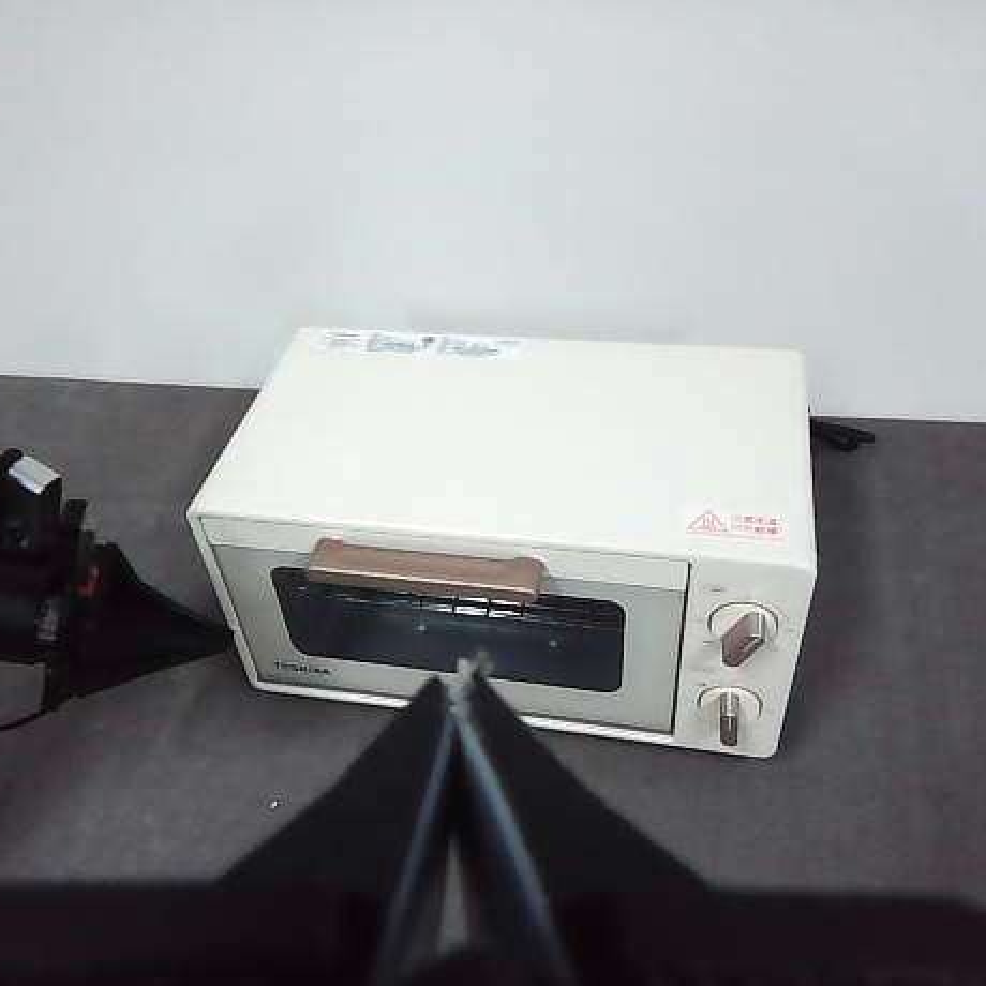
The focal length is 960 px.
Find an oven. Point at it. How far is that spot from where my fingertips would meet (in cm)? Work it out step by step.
Where the fingertips would meet: pixel (462, 697), depth ≈ 13.4 cm
Oven: pixel (511, 526), depth ≈ 54.2 cm
Forward = object depth - fingertip depth = 54.2 - 13.4 = 40.8 cm
Right of the fingertips ≈ 2.7 cm
Down from the fingertips ≈ -1.8 cm
Straight-line distance = √(forward² + right² + down²) = √(40.8² + 2.7² + (-1.8)²) = 40.9 cm
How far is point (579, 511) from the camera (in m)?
0.55
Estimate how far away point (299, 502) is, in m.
0.57
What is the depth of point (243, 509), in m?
0.57
